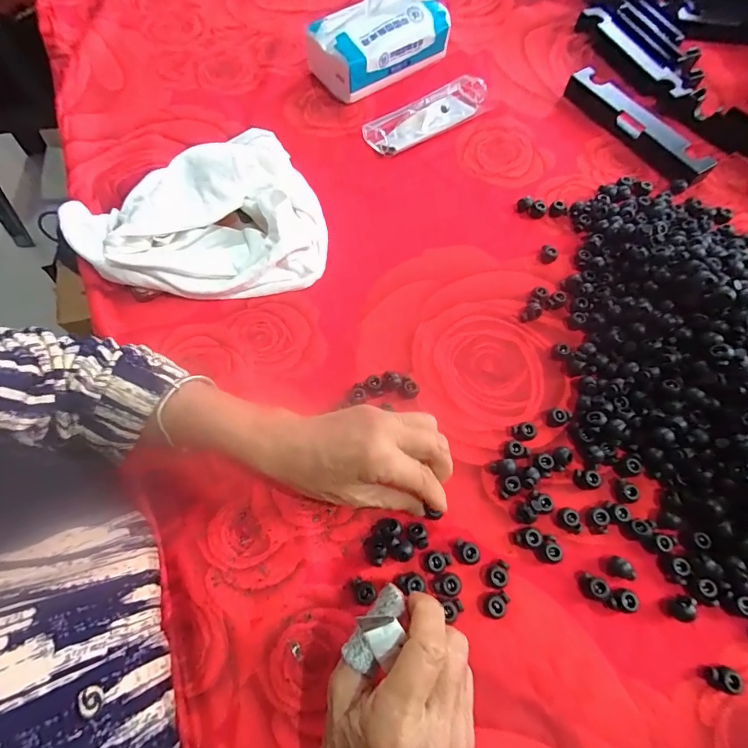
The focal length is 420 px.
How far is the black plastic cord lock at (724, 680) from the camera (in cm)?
27.5
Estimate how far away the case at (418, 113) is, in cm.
49.0
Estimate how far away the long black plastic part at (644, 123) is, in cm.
48.3
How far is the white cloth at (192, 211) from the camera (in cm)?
39.6
